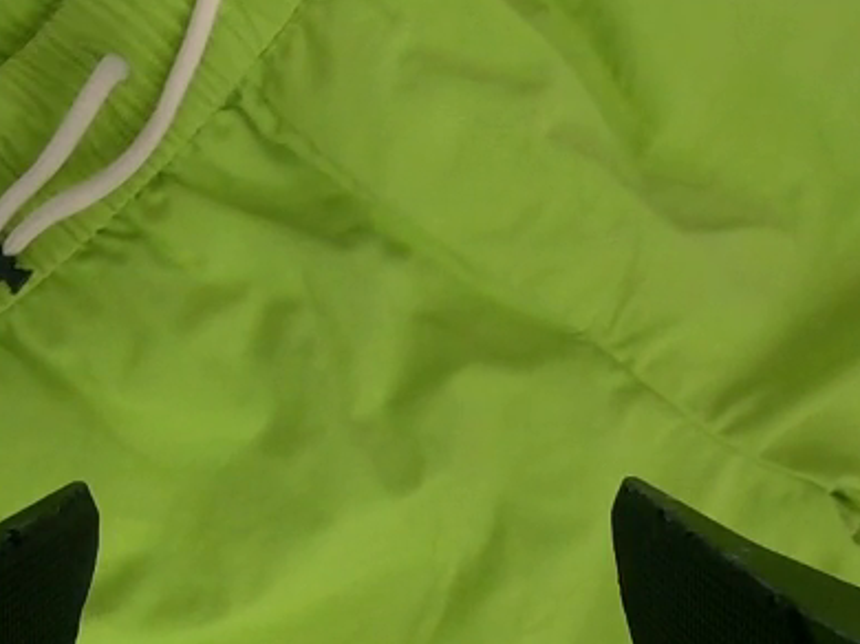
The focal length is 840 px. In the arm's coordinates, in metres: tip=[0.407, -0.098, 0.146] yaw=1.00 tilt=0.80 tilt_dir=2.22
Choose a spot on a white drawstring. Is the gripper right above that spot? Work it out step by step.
White drawstring: pixel (113, 177)
Going straight down, the gripper lands at: (239, 404)
Gap right in the picture ≈ -0.034 m
Gap up in the picture ≈ 0.065 m
Picture right, in the arm's axes = (cos(yaw), sin(yaw)) = (cos(1.00), sin(1.00)) = (0.540, 0.841)
Picture up, in the arm's axes = (-sin(yaw), cos(yaw)) = (-0.841, 0.540)
Move = gap right × picture right + gap up × picture up = -0.034 × (0.540, 0.841) + 0.065 × (-0.841, 0.540) = (-0.073, 0.007) m
New position = tip + move = (0.407, -0.098) + (-0.073, 0.007) = (0.334, -0.091) m
Distance to move = √((-0.073)² + 0.007²) = 0.073 m
Lined up (within 0.02 m)? 0.073 ≥ 0.02, so no
